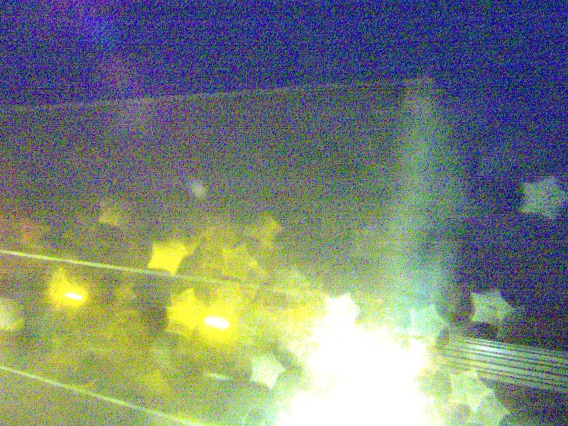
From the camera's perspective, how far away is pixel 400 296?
6.40 metres

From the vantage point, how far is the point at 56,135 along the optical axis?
30.6 ft

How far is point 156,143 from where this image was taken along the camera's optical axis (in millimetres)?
8421

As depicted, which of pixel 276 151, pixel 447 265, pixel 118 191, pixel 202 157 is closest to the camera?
pixel 447 265

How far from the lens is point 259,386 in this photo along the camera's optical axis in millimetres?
6918

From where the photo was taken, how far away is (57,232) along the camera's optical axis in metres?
8.98

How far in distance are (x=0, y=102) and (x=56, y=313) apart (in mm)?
3914

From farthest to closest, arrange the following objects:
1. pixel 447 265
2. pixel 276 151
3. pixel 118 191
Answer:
pixel 118 191, pixel 276 151, pixel 447 265

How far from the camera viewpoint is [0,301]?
30.6ft

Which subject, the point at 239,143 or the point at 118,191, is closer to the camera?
the point at 239,143

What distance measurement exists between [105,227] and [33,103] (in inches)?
109

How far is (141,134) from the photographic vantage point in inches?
336

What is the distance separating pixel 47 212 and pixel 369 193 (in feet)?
17.6

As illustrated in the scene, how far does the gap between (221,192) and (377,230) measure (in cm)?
221

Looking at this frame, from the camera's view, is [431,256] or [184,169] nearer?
[431,256]

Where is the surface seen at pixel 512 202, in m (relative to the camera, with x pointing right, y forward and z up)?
(3.17, 8.40, 0.11)

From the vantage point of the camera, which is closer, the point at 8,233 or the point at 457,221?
the point at 457,221

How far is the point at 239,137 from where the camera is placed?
25.5ft

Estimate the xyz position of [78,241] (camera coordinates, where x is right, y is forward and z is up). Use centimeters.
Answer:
(-319, 875, -41)

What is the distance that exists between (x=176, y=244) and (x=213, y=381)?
1.87 meters

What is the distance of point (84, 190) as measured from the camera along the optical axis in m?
8.85

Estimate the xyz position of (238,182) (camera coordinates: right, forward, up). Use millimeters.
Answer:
(-600, 7605, 374)

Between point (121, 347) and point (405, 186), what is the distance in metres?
4.67
